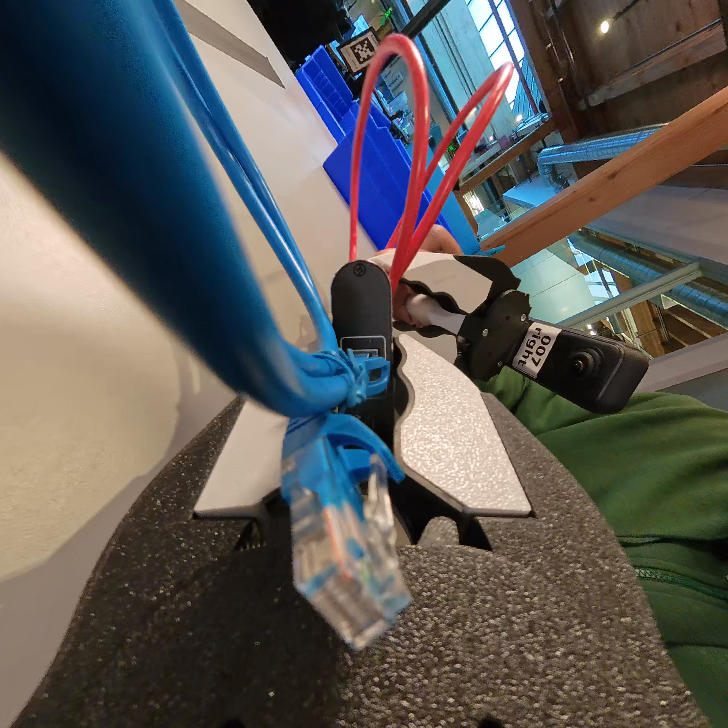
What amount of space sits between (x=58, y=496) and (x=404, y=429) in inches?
4.00

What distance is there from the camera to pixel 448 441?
0.255 feet

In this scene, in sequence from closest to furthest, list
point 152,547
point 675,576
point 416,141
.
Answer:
point 152,547, point 416,141, point 675,576

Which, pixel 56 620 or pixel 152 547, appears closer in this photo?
pixel 152 547

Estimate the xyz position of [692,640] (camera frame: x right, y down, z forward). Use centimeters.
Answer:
(23.4, 19.7, 21.8)

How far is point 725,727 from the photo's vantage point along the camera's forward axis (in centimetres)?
18.6

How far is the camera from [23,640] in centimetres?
7.3

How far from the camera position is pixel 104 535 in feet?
0.304

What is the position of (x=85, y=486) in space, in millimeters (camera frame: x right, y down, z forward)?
(-86, 38, 94)

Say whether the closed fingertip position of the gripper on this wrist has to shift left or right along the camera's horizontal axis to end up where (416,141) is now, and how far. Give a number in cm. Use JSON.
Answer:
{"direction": "right", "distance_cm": 1.9}

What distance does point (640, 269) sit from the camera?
3784mm

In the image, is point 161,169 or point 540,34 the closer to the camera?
point 161,169

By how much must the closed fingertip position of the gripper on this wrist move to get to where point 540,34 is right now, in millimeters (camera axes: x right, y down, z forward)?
(2521, -4693, 4219)

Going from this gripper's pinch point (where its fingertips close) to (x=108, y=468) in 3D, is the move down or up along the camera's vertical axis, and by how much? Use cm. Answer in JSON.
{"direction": "down", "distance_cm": 4.5}

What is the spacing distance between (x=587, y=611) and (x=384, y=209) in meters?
0.498

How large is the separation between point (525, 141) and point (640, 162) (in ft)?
15.130

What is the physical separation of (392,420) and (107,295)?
0.412ft

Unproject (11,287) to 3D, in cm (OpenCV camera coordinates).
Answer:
(-11.6, -2.5, 10.1)

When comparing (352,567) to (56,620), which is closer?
(352,567)

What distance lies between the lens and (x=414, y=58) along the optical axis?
0.303 ft

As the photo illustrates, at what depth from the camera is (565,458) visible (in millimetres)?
367

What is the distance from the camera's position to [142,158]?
0.030 meters

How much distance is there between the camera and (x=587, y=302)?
3414 millimetres

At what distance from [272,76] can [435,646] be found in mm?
634

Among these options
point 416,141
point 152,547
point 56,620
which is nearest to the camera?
point 152,547

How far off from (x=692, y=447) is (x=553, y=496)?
393mm

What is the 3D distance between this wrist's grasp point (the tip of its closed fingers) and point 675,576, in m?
0.335
